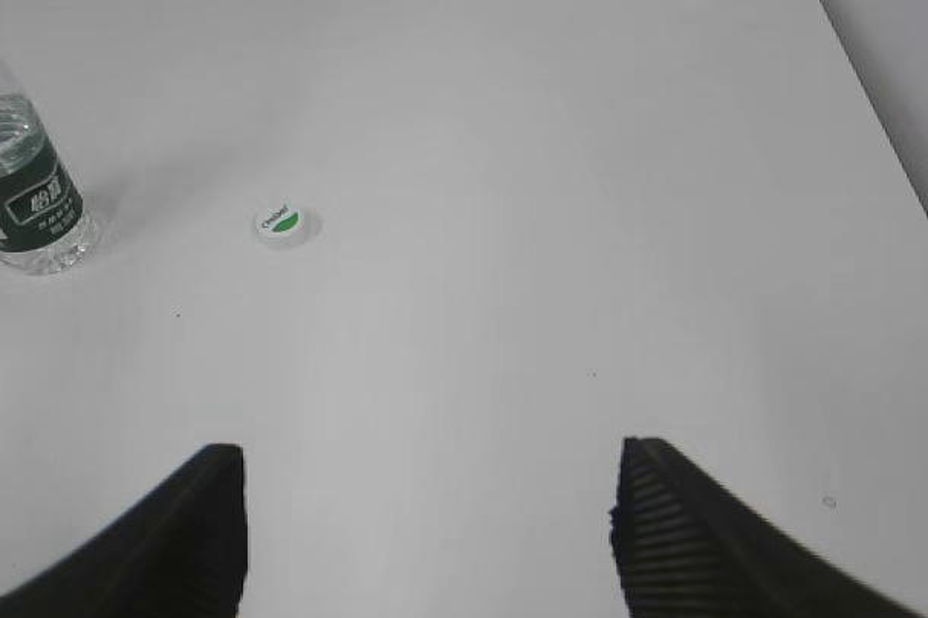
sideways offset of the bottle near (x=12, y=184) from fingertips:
Left: 22.3 centimetres
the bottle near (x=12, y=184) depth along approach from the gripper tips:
31.5 centimetres
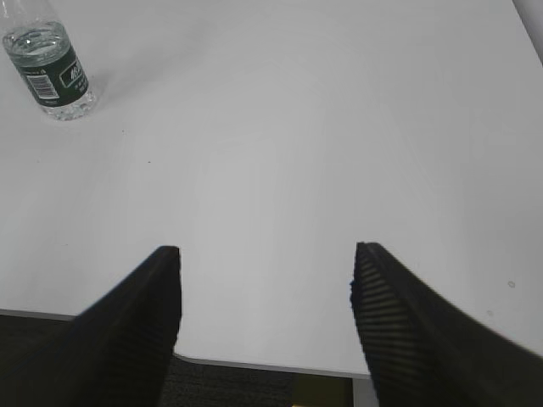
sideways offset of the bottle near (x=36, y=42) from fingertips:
Left: 20.6 centimetres
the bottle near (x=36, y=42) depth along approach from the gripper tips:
31.0 centimetres
